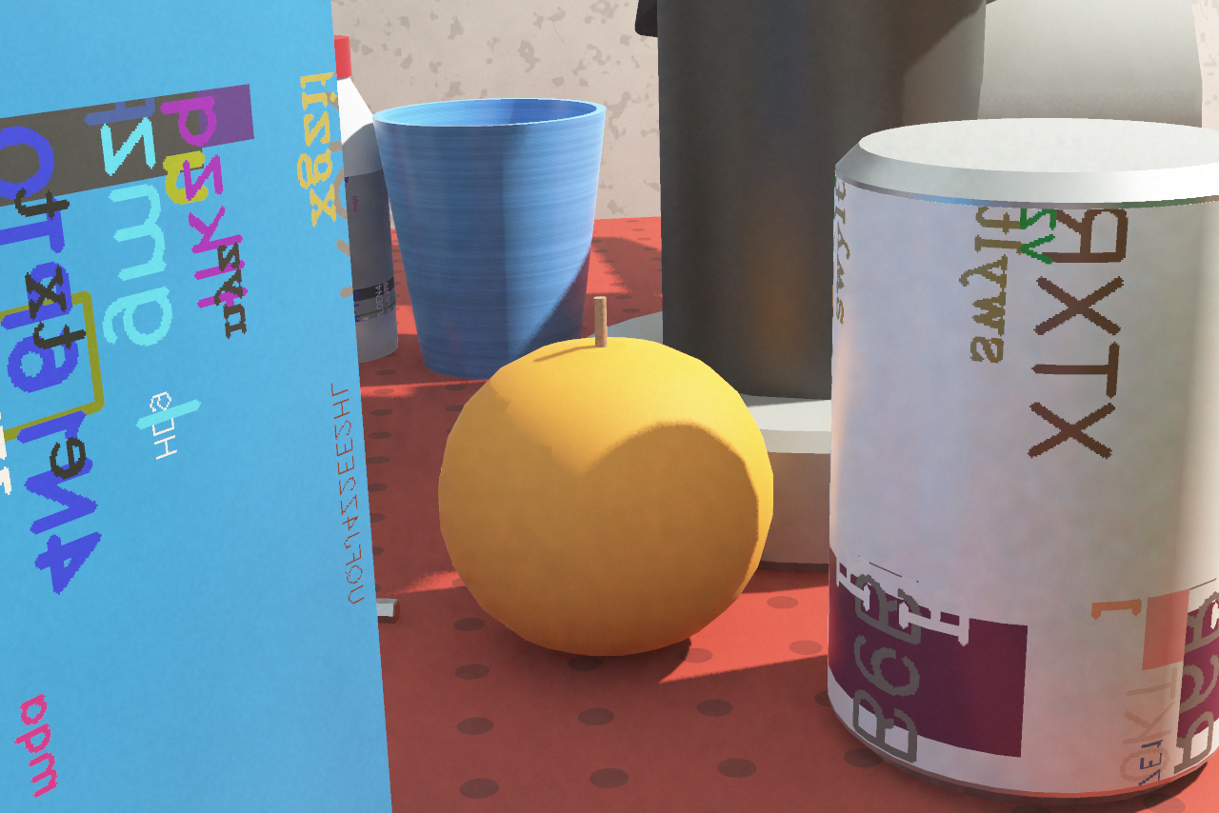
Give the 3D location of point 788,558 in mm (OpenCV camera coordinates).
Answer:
(42, 35, 375)

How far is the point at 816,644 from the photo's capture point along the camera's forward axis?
34.2 centimetres

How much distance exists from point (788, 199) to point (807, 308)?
27mm

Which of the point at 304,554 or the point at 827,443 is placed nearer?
the point at 304,554

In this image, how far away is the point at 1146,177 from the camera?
246 millimetres

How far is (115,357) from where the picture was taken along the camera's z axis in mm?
170

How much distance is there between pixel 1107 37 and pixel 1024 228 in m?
0.178

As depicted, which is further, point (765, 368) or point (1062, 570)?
point (765, 368)

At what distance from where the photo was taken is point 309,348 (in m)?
0.194

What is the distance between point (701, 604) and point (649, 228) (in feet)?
1.605

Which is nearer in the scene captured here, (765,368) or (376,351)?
(765,368)

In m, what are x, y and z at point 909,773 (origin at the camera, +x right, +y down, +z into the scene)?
(0.054, 0.066, 0.289)

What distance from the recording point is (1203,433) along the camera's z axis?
0.852ft

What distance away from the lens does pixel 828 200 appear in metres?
0.378

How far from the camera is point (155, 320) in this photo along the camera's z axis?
0.570ft

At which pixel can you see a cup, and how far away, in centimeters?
[492, 223], 52.1 centimeters

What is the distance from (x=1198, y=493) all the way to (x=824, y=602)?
0.378 ft

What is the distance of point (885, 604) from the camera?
0.281 meters
